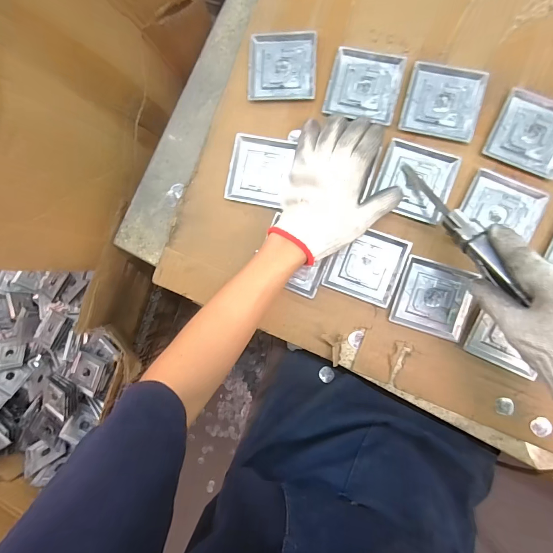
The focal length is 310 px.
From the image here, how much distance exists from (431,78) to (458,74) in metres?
0.03

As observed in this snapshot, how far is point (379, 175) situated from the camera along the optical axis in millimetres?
410

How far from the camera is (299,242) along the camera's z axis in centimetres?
36.1

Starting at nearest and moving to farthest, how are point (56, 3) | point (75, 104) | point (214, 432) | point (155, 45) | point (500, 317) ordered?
point (500, 317), point (56, 3), point (75, 104), point (155, 45), point (214, 432)

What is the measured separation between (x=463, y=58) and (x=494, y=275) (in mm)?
294

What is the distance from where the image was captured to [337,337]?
409mm

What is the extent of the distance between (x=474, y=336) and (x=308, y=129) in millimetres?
338

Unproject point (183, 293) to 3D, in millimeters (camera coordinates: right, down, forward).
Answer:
(-133, 24, 448)

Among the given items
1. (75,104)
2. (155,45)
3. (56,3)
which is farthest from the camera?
(155,45)

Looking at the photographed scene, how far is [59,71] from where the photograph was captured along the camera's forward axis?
389 mm

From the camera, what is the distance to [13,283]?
3.042ft

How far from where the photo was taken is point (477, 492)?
42.4 cm

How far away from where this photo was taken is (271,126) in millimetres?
429

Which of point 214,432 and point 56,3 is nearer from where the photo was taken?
point 56,3

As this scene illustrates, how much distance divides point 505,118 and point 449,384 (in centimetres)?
34.4

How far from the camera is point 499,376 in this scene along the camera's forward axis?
1.293 ft

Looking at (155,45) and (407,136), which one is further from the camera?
(155,45)

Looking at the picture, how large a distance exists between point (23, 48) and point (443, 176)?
51.8 centimetres

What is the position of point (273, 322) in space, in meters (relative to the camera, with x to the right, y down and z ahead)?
(-0.004, 0.062, 0.430)

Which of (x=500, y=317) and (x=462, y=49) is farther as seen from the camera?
(x=462, y=49)

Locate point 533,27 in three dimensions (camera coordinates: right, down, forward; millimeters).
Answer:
(326, -314, 397)

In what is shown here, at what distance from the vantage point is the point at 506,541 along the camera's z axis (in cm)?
98.7

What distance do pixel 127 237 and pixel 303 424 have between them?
14.45 inches
